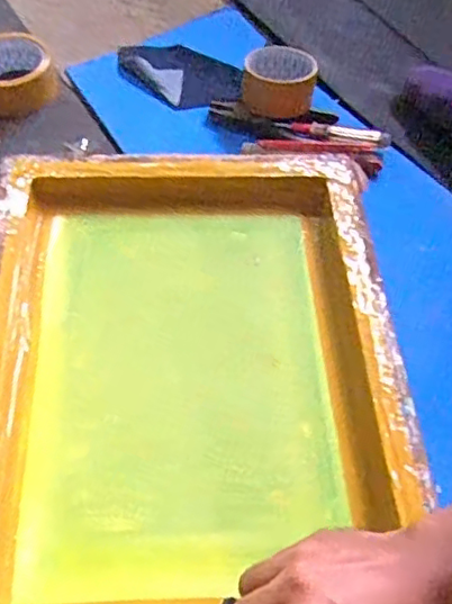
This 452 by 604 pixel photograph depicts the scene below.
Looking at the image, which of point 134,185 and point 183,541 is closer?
point 183,541

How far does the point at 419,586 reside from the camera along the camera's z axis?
0.40 meters

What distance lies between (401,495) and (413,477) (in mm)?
17

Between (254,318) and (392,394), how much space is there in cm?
14.1

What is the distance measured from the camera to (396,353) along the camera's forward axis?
1.838 ft

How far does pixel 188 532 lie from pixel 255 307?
0.21 metres

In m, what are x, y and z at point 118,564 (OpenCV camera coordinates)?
(-0.078, 0.187, 0.491)

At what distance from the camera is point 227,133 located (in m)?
0.72

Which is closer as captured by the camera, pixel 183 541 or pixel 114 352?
pixel 183 541

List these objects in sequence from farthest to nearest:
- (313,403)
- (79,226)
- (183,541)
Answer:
(79,226), (313,403), (183,541)

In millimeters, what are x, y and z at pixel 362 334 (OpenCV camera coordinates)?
(117, 27, 571)

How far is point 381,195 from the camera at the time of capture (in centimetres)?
65.3

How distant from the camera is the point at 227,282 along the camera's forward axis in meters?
0.63

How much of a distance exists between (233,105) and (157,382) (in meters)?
0.33

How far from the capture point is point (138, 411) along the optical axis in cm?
55.3

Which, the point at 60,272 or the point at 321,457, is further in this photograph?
the point at 60,272

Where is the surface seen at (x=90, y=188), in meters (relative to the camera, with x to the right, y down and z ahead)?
(-0.136, -0.114, 0.641)

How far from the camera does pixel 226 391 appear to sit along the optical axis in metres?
0.57

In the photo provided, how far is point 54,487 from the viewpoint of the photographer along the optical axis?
20.24 inches

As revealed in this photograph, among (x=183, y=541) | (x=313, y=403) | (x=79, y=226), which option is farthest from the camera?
(x=79, y=226)

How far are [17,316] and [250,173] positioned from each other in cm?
26.2

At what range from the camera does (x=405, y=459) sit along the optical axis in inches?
20.47

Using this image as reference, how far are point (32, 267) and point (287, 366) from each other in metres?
0.25
